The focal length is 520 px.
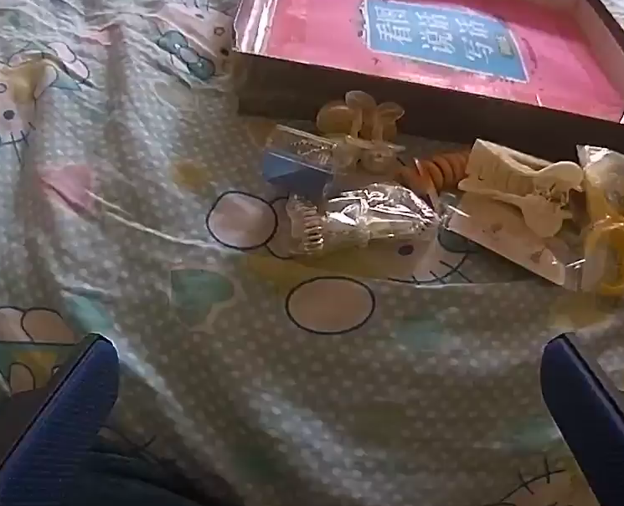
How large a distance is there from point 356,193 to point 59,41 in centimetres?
23.2

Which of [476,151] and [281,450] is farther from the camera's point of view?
[476,151]

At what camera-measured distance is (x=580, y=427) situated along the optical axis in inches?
3.59

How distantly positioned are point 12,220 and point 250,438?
152 millimetres

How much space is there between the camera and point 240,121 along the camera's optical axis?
10.97 inches

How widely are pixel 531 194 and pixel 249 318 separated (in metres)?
0.148

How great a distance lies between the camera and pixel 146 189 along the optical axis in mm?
238

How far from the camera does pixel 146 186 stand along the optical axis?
238mm

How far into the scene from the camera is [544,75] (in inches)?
13.61

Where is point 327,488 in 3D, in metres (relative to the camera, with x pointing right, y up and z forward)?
(0.006, -0.098, 0.198)

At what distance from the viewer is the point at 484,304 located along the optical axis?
0.227 metres

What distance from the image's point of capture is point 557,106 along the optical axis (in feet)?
1.078

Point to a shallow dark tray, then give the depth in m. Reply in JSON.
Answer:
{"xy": [260, 91], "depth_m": 0.269}

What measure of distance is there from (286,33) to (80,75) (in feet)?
0.460

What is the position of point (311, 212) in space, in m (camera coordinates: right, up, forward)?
(0.000, 0.018, 0.223)

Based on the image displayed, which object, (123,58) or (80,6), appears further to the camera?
(80,6)

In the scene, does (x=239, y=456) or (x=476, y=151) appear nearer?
(x=239, y=456)

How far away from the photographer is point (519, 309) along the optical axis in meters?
0.228
